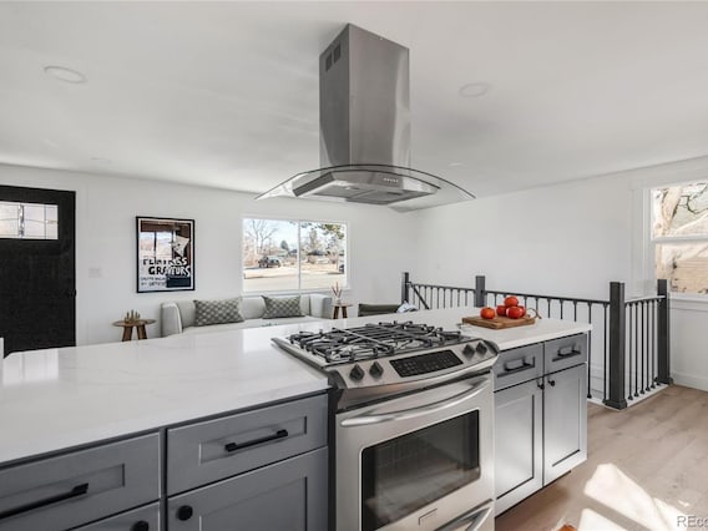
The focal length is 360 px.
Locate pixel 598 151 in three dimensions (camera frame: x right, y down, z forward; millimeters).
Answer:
(2442, -1138, 3589)

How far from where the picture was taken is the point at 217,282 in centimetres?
550

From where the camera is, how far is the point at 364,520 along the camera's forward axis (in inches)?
49.6

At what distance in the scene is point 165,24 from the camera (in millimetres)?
1747

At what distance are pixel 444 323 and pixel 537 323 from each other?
2.01 feet

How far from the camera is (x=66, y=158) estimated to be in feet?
13.1

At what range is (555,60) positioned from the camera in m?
2.01

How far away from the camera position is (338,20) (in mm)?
1706

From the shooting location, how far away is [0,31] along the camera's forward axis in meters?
1.80

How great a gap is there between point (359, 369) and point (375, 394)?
4.2 inches

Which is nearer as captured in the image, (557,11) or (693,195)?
(557,11)

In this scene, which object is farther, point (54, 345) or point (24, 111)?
point (54, 345)

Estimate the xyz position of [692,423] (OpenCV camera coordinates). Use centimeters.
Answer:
(281, 131, 298)

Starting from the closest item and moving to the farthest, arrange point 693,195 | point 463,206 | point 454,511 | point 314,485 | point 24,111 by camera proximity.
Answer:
1. point 314,485
2. point 454,511
3. point 24,111
4. point 693,195
5. point 463,206

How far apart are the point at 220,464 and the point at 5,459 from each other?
1.56ft

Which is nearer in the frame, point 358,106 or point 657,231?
point 358,106

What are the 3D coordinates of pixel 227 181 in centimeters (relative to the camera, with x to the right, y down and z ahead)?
(-173, -115, 498)

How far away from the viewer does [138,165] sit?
4.21 m

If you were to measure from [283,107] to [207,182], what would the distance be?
2.84 metres

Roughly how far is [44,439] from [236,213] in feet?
16.8

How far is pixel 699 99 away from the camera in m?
2.44

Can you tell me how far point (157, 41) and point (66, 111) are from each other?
1451 millimetres

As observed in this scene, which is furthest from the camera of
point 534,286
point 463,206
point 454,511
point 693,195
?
point 463,206
